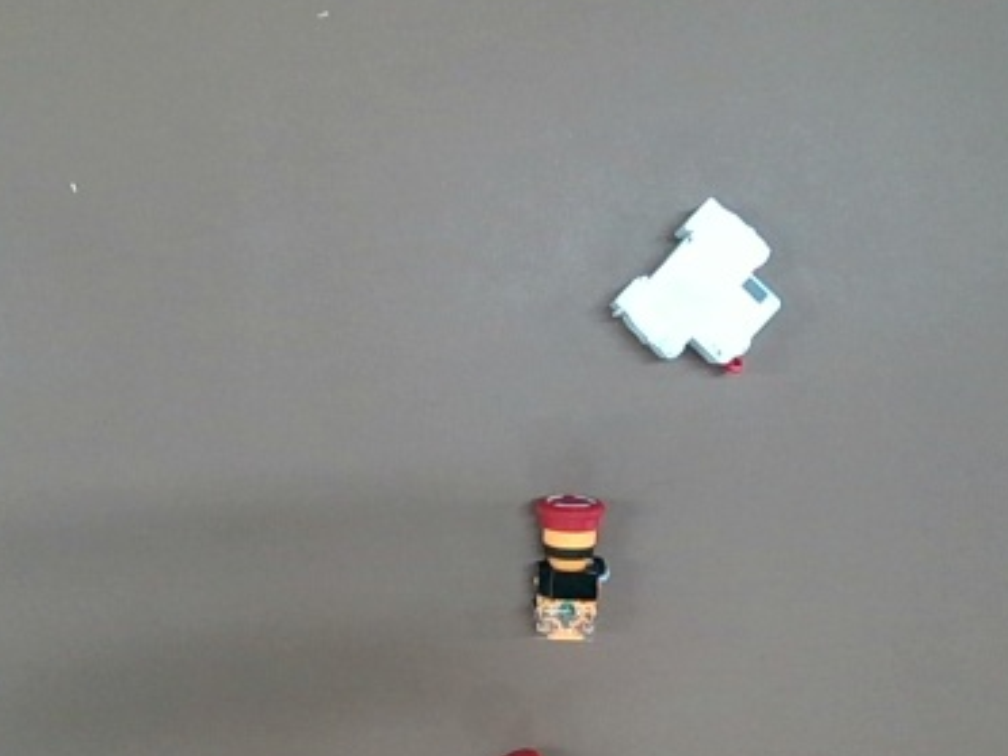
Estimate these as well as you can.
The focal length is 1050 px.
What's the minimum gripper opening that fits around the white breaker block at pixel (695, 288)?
Around 0.078 m across.
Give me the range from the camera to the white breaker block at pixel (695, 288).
About 0.539 m from the camera.
